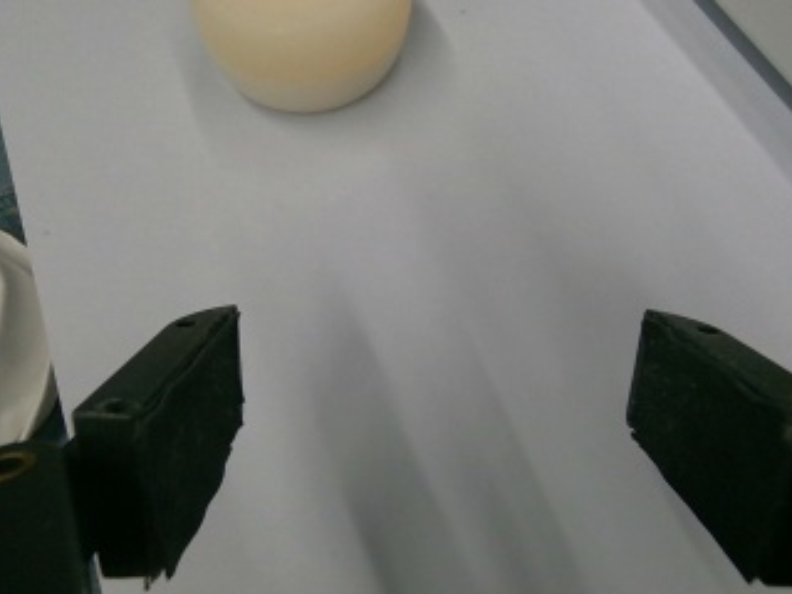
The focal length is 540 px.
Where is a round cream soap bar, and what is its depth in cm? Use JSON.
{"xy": [300, 40], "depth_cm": 14.2}
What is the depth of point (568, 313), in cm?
14.5
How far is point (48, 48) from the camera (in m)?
0.18
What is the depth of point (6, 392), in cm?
23.8
